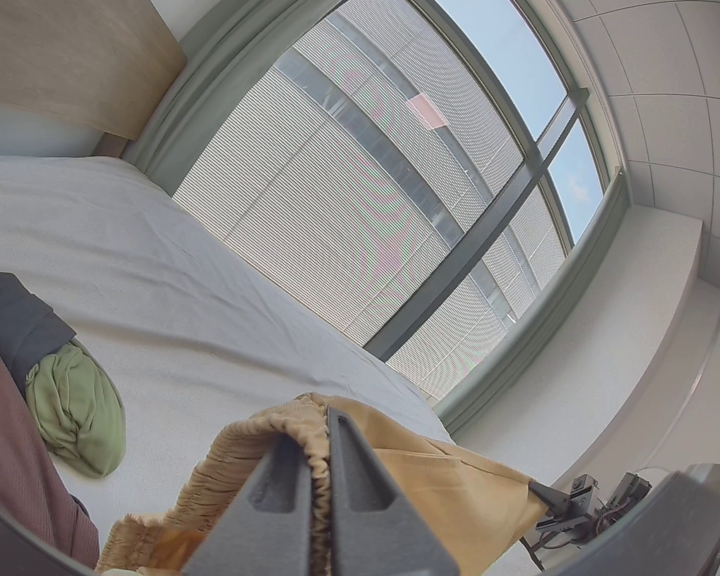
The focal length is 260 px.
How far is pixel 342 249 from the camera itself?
4.309 feet

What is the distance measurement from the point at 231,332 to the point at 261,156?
2.798 ft

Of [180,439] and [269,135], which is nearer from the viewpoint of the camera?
[180,439]

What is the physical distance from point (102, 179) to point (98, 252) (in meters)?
0.375

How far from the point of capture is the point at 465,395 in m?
1.736

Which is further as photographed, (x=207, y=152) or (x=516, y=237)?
(x=516, y=237)

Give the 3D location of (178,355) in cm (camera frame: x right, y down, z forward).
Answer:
(-27.9, 11.0, 33.6)

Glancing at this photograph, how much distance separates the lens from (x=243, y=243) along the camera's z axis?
111.6cm

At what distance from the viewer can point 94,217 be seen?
0.355m

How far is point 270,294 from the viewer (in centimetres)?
93.3

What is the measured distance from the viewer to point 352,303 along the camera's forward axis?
57.19 inches

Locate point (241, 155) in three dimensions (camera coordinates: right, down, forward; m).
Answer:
(-0.501, -0.585, 0.973)

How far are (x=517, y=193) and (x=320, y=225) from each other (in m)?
1.217

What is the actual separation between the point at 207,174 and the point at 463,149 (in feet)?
4.476

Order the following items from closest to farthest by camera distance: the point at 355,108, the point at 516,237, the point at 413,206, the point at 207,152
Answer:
the point at 207,152 → the point at 355,108 → the point at 413,206 → the point at 516,237

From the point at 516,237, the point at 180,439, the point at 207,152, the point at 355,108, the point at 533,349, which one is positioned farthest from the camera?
the point at 533,349

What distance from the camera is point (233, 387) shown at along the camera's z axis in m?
0.391

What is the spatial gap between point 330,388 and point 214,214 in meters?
0.896

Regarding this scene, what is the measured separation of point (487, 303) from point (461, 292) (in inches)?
10.74

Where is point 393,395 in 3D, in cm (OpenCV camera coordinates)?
(15.4, 46.2, 108.8)

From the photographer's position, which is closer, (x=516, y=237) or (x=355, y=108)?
(x=355, y=108)

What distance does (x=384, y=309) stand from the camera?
5.072 feet

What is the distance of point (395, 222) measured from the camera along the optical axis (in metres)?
1.365
